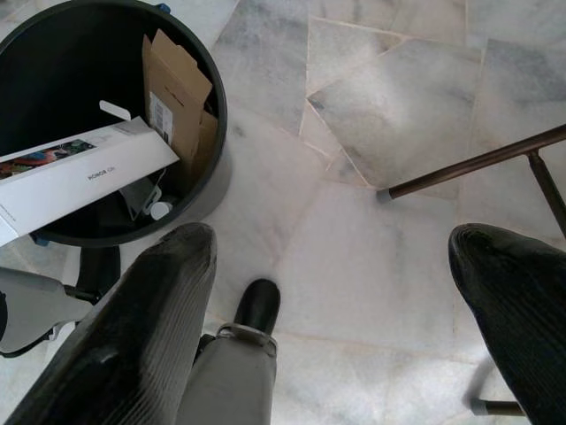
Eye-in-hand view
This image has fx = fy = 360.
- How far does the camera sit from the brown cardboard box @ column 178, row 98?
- It's roughly 47.5 centimetres from the lens.
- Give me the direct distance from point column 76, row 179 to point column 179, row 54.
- It's about 20.4 centimetres.
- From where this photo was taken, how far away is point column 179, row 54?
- About 44.8 centimetres.
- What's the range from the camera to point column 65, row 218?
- Maybe 46.7 centimetres.
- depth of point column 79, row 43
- Point column 79, row 43 sits about 45.6 centimetres away.
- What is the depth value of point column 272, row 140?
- Looks like 69.0 centimetres.
